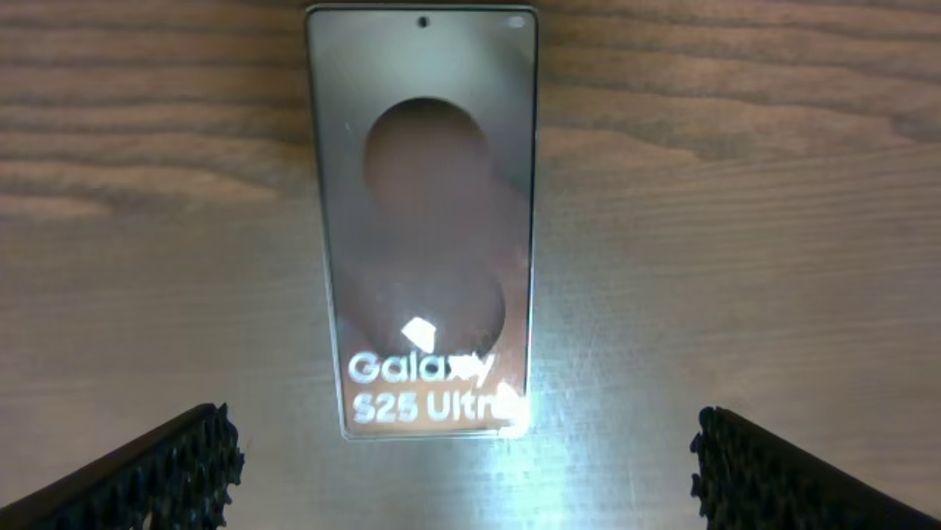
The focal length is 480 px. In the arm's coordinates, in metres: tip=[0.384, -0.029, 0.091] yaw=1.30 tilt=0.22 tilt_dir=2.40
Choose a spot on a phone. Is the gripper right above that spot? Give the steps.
Phone: pixel (422, 68)
Going straight down, the gripper lands at: (447, 287)
Gap right in the image ≈ -0.009 m
Gap up in the image ≈ 0.080 m
Image right, in the arm's axes = (cos(yaw), sin(yaw)) = (cos(1.30), sin(1.30)) = (0.267, 0.964)
Image up, in the arm's axes = (-sin(yaw), cos(yaw)) = (-0.964, 0.267)
Move = gap right × image right + gap up × image up = -0.009 × (0.267, 0.964) + 0.080 × (-0.964, 0.267) = (-0.080, 0.013) m
Target = tip + move = (0.384, -0.029) + (-0.080, 0.013) = (0.304, -0.016) m
Length of the move = √((-0.080)² + 0.013²) = 0.081 m
Lined up (within 0.02 m)? 0.081 ≥ 0.02, so no
